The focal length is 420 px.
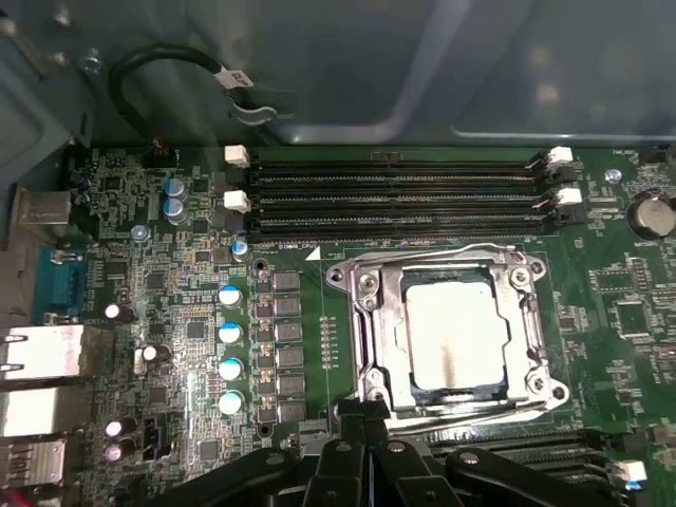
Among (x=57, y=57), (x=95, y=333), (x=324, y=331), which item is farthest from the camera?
(x=324, y=331)

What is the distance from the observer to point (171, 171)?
18.7cm

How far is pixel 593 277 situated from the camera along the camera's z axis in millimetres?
200

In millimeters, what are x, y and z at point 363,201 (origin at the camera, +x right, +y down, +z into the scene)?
(12, -26, 193)

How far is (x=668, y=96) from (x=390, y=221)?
0.437ft

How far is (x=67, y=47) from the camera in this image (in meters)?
0.127

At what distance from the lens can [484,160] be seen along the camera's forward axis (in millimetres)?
207

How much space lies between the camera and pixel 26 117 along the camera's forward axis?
11.8cm

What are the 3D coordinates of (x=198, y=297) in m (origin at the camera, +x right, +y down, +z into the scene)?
(-0.059, 0.016, 0.175)

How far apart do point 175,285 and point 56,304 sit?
0.143 feet

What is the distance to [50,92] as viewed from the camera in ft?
0.403

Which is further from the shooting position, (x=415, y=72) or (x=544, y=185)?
(x=544, y=185)

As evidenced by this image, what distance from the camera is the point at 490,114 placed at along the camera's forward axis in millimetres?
187

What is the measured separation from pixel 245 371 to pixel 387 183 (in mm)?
104

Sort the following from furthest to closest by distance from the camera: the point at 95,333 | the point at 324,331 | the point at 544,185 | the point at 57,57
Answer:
1. the point at 544,185
2. the point at 324,331
3. the point at 95,333
4. the point at 57,57

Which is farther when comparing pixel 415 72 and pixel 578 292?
pixel 578 292

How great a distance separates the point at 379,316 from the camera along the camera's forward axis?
0.176 m

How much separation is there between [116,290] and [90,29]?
9.6 centimetres

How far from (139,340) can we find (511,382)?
155mm

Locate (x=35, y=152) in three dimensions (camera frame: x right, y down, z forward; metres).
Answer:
(-0.093, -0.033, 0.127)

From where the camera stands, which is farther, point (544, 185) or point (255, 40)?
point (544, 185)

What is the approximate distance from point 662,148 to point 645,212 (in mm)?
37

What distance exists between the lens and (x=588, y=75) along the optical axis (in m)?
0.164
